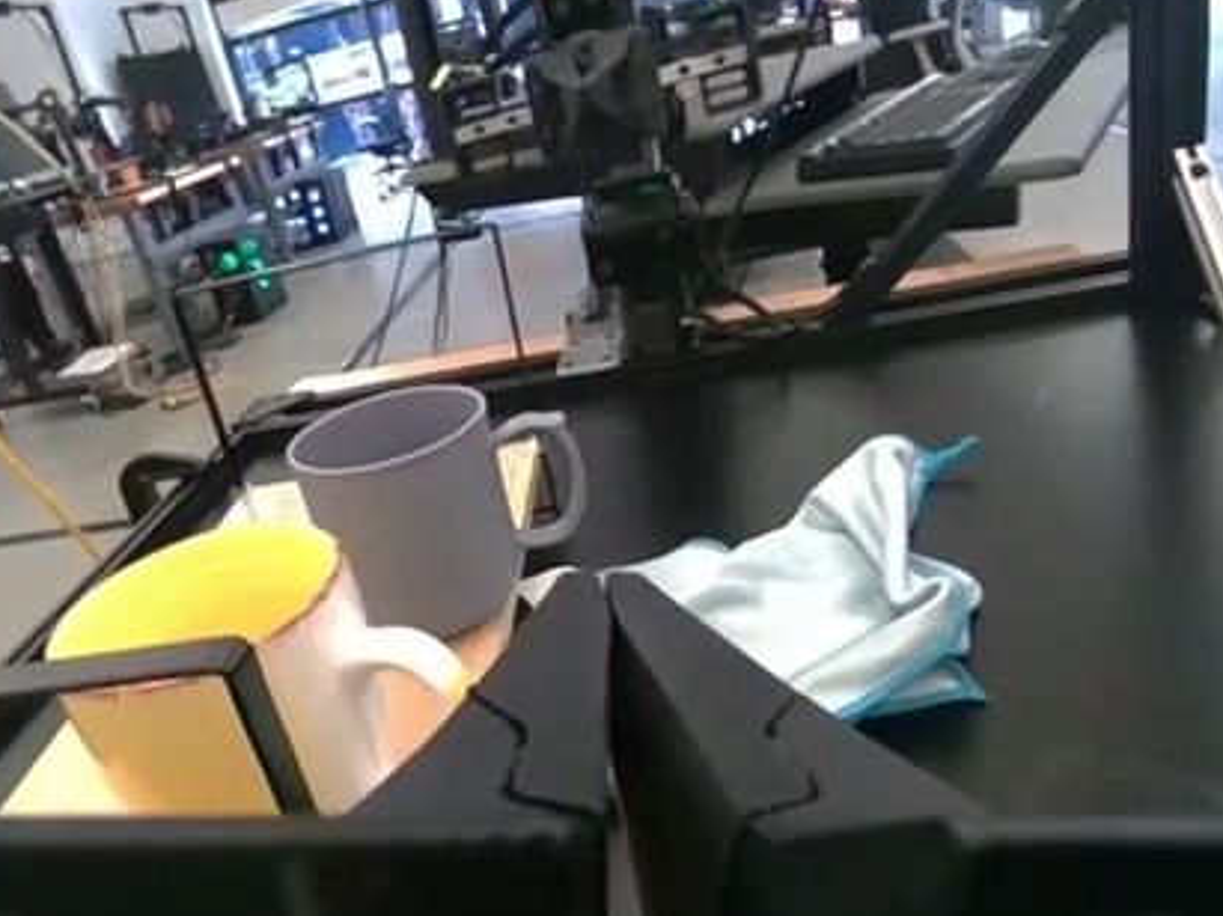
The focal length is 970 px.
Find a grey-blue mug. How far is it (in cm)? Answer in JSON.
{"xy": [427, 462], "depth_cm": 38.2}
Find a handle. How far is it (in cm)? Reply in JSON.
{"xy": [531, 539], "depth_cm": 43.8}
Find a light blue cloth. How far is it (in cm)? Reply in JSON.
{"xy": [843, 608], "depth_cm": 42.5}
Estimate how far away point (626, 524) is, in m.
0.57
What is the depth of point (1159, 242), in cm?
67.7
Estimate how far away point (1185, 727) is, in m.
0.34
